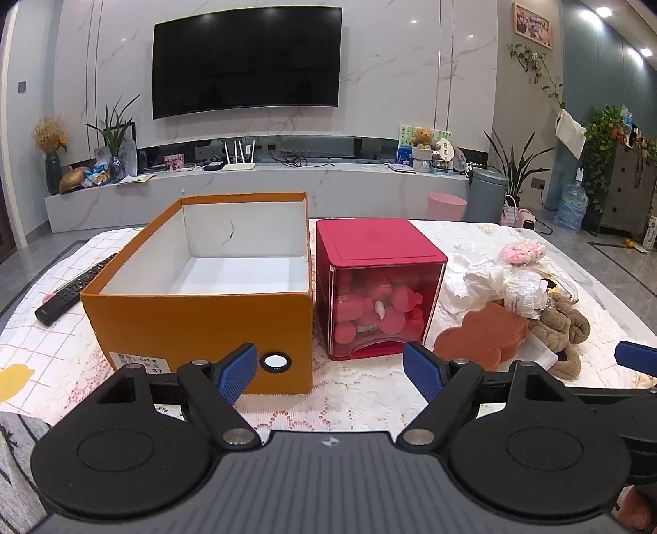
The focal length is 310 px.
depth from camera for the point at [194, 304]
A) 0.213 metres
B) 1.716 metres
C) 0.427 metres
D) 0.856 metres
A

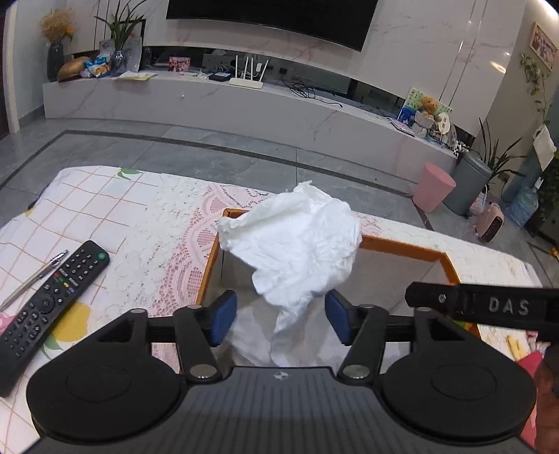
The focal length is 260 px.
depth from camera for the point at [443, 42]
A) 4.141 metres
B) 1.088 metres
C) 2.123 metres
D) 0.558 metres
B

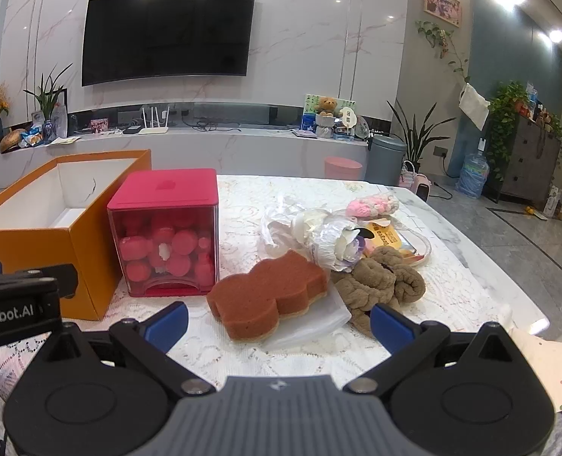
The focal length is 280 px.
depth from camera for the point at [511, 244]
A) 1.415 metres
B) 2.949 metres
A

